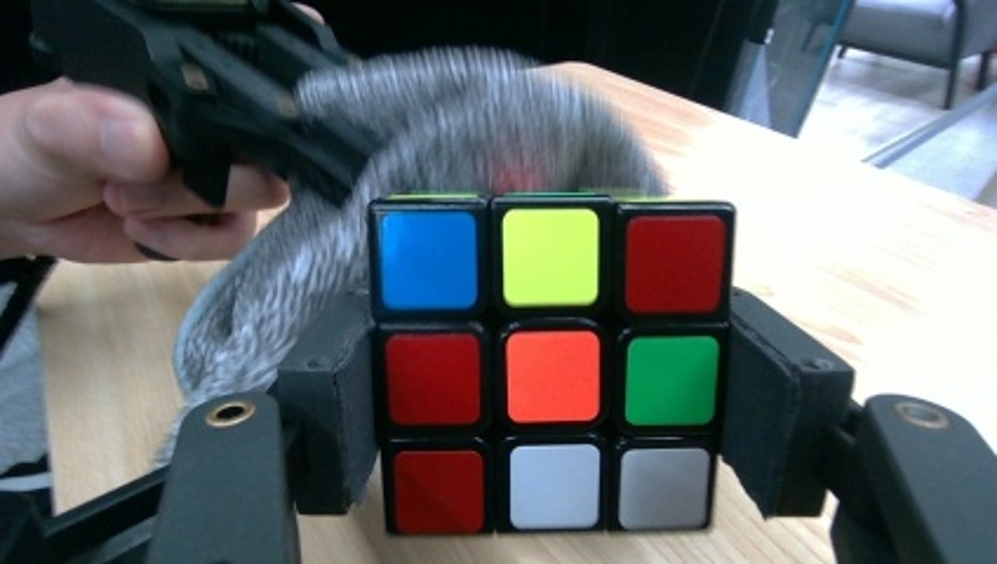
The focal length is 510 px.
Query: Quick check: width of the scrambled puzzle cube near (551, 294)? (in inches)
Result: approximately 2.3 inches
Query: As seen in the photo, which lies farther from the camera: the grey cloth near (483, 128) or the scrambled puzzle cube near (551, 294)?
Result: the grey cloth
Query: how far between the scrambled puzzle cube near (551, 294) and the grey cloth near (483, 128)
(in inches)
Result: approximately 2.5 inches
